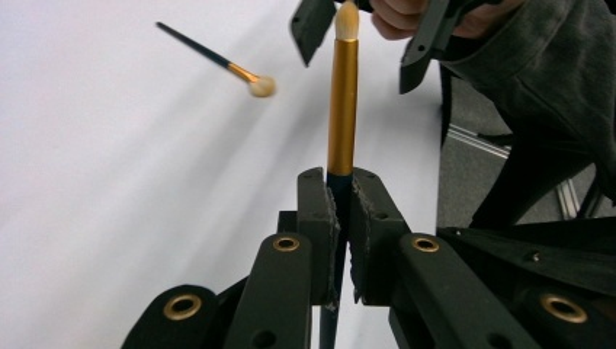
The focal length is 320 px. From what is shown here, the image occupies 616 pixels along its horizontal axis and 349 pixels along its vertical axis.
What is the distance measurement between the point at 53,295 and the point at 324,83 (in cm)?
28.9

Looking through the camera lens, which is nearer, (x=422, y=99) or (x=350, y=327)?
(x=350, y=327)

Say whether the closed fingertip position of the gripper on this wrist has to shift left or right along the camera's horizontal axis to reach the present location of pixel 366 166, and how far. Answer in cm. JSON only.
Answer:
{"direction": "right", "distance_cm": 4.3}

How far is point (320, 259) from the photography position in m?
0.075

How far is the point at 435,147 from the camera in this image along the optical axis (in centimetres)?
31.9

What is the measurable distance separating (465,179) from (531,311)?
1317 mm

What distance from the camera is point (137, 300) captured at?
18.7cm

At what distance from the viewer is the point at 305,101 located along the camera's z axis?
12.71 inches

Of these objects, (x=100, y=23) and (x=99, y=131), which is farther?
(x=100, y=23)

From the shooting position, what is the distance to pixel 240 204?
23.8cm

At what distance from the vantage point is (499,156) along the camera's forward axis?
1.356m

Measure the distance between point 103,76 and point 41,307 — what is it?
0.672 ft

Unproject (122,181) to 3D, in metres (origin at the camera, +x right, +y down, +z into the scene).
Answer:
(-0.136, 0.005, 0.231)

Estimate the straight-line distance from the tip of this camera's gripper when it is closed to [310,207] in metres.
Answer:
0.035

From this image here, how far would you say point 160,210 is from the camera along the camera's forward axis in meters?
0.223

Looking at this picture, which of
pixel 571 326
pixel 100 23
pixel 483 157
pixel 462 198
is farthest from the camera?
pixel 483 157

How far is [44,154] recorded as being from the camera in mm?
231

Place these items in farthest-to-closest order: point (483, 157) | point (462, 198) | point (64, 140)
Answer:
point (483, 157)
point (462, 198)
point (64, 140)

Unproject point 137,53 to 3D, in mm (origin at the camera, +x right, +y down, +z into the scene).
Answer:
(-173, -123, 318)

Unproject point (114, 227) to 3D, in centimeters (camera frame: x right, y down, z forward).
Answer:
(-13.0, 3.5, 20.9)

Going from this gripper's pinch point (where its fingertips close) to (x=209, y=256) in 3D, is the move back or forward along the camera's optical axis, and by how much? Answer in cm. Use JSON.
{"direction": "forward", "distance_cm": 9.7}

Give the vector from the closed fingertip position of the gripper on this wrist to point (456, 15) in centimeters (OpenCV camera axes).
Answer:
(6.2, -8.4, 3.7)

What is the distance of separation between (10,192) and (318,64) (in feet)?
0.974

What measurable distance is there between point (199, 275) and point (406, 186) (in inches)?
7.22

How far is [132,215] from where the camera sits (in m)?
0.217

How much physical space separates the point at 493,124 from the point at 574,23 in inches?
54.51
